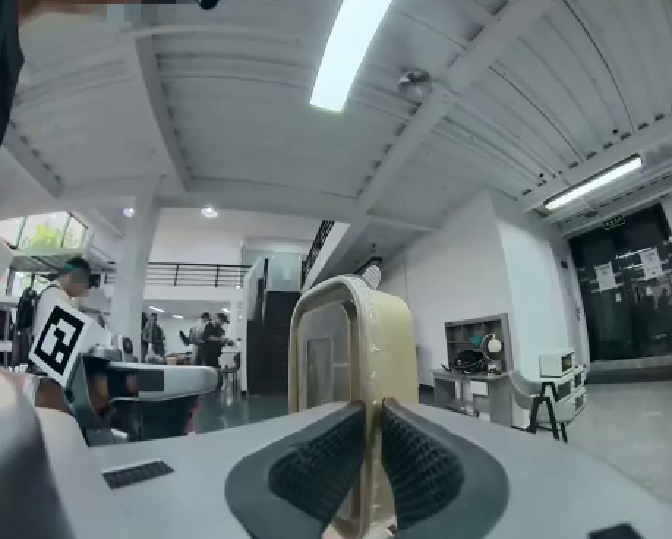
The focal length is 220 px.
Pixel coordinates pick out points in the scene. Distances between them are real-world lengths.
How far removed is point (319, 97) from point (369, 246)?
371.3 cm

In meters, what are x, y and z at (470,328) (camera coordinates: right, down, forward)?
(1.766, 0.766, 2.514)

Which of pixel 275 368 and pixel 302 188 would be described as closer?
pixel 302 188

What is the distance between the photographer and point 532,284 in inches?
88.87

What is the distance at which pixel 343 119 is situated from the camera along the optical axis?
1952 millimetres

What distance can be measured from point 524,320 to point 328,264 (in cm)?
381.9

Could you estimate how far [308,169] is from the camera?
8.603ft

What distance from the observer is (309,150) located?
7.667 feet

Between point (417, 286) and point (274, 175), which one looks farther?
point (417, 286)

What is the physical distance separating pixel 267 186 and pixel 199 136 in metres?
1.015

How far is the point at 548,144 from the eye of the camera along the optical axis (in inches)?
68.34

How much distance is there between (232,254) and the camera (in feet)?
24.443

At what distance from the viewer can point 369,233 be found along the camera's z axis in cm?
427.6

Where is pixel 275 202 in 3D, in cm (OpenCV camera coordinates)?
(-77.7, -85.7, 283.2)

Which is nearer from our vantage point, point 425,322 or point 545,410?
point 545,410

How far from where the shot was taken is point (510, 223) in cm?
248.9

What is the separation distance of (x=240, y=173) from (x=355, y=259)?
3.418m
